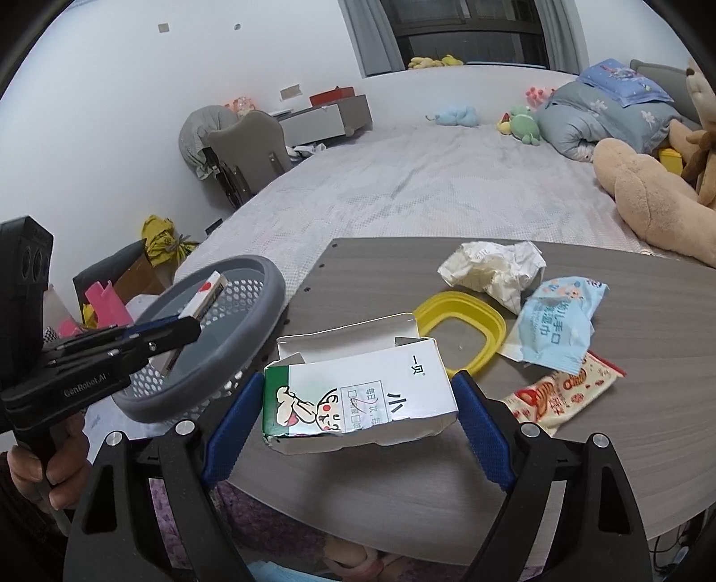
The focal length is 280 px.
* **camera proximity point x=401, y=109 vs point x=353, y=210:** Point x=353, y=210.
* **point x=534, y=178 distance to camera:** 61.8 centimetres.
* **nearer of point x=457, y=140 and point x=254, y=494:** Point x=254, y=494.
